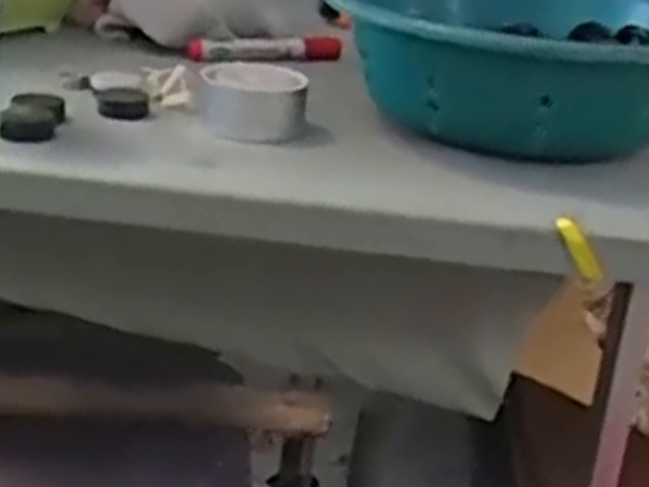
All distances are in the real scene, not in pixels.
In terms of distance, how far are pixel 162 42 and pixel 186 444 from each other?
0.34 m

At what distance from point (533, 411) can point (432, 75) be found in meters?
0.65

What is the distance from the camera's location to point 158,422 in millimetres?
703

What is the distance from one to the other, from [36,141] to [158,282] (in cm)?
17.2

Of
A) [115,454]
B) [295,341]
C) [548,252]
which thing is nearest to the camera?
[548,252]

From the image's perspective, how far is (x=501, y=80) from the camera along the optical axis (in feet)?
2.10

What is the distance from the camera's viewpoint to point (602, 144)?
0.66 m

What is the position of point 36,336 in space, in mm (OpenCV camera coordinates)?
(-216, 70, 807)

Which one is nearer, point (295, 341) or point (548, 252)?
point (548, 252)

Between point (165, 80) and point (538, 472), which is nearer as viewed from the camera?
point (165, 80)

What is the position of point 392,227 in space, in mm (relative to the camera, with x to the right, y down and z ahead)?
(36, -8, 578)

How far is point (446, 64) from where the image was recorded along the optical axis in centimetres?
64.6

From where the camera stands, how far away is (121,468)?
0.69 meters

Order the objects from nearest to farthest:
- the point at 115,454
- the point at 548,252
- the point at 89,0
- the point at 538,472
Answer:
the point at 548,252
the point at 115,454
the point at 89,0
the point at 538,472

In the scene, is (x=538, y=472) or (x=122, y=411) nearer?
(x=122, y=411)

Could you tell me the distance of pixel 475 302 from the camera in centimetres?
72.4

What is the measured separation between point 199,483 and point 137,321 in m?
0.14

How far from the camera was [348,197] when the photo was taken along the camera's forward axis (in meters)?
0.60

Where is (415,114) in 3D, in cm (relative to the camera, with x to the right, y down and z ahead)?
(5.7, -8.1, 69.0)

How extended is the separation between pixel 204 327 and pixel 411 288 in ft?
0.50

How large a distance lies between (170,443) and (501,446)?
2.172ft

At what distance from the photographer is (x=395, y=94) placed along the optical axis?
0.69 meters

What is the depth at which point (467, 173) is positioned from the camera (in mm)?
643
